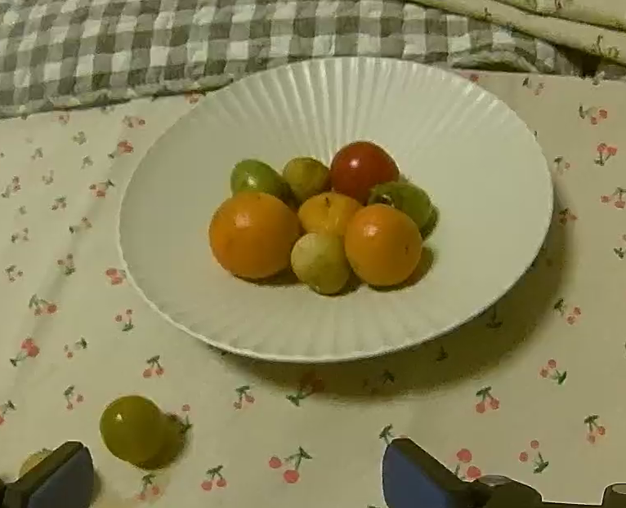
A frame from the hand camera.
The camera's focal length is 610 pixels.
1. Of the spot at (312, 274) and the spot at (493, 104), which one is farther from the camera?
the spot at (493, 104)
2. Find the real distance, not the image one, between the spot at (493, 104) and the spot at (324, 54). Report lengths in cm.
12.9 centimetres
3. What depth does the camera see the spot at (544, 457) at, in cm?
22.0 centimetres
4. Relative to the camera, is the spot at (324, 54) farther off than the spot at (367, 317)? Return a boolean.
true
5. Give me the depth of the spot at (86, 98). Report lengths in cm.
42.8 centimetres
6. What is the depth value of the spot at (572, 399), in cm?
23.4 centimetres
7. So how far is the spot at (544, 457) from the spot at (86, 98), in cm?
38.8 centimetres
